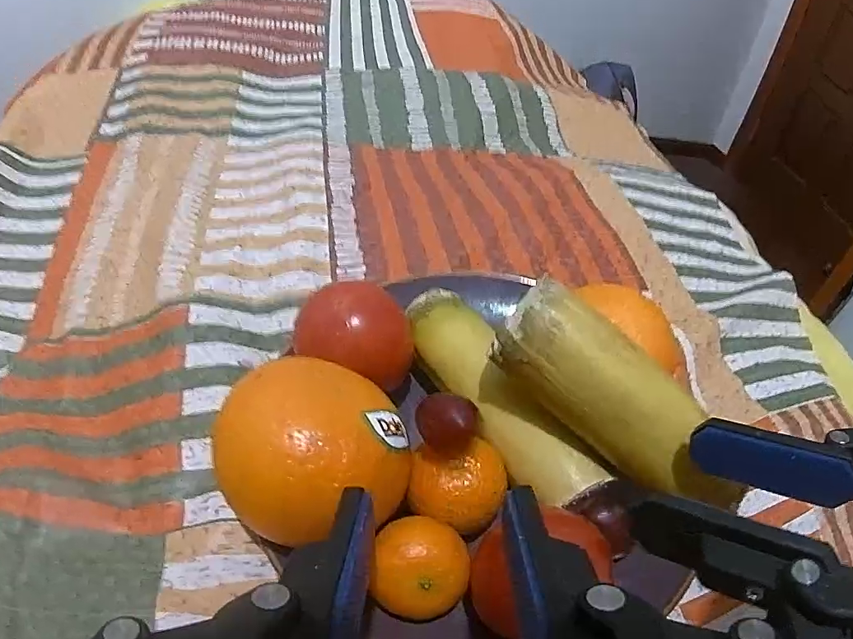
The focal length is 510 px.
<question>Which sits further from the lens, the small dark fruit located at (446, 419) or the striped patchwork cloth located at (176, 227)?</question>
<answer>striped patchwork cloth</answer>
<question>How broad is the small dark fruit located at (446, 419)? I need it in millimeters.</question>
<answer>20</answer>
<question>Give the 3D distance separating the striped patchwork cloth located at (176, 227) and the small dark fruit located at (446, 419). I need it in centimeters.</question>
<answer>21.2</answer>
